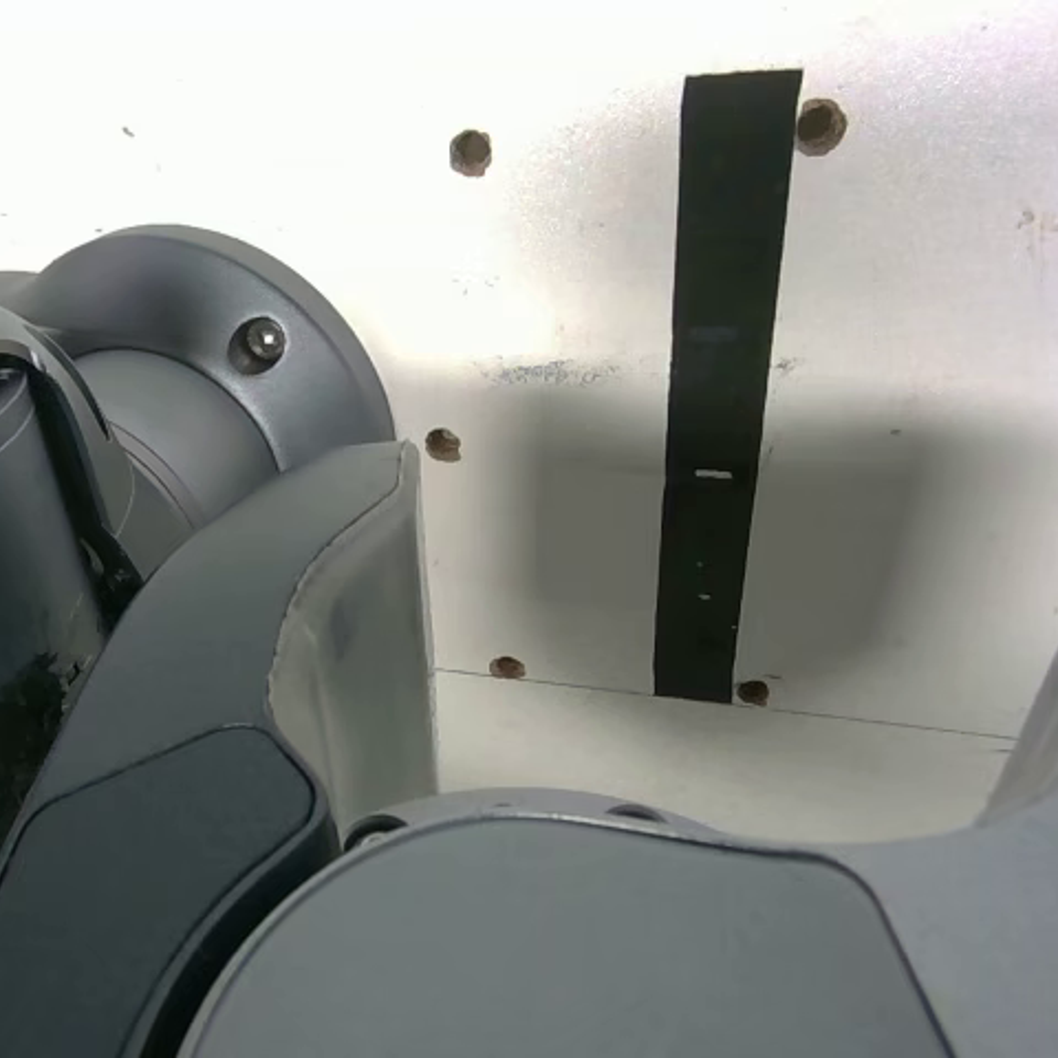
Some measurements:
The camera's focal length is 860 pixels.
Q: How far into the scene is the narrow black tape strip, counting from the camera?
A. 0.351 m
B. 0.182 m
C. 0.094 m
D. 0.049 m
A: B. 0.182 m
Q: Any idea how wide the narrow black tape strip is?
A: 0.020 m.
